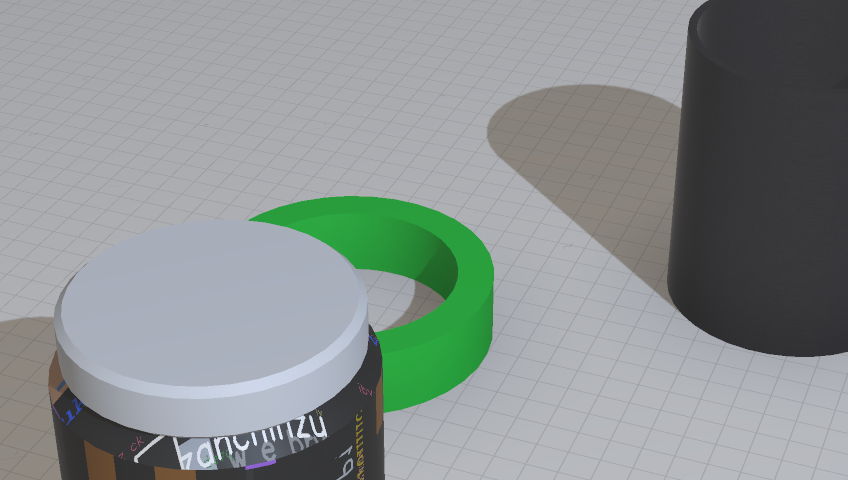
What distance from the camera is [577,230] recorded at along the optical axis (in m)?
0.683

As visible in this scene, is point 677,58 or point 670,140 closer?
point 670,140

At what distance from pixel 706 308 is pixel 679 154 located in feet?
0.178

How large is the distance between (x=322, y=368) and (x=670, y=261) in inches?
9.96

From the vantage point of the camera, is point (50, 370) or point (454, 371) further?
point (454, 371)

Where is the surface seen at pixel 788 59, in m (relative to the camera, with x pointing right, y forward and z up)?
(0.131, 0.643, 0.065)

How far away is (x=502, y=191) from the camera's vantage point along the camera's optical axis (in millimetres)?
708

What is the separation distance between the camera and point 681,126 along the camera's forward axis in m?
0.614

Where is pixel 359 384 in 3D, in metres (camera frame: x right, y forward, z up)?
(-0.016, 0.435, -0.035)

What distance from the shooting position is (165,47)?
81.8 cm

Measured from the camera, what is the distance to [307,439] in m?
0.420

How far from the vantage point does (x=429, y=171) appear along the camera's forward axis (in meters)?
0.722

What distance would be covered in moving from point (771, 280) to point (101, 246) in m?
0.250

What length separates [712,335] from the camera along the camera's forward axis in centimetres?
62.4

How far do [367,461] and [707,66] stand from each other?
20.7cm

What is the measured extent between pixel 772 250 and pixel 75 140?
30.4cm

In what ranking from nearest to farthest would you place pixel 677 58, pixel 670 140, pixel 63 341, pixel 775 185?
pixel 63 341 < pixel 775 185 < pixel 670 140 < pixel 677 58

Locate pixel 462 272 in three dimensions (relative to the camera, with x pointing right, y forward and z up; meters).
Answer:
(0.013, 0.615, -0.011)

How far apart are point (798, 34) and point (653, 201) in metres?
0.096

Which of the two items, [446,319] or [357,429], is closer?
[357,429]

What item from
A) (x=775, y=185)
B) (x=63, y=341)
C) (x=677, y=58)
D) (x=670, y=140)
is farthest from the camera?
(x=677, y=58)

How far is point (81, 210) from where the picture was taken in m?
0.697

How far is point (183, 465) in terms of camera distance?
412 millimetres
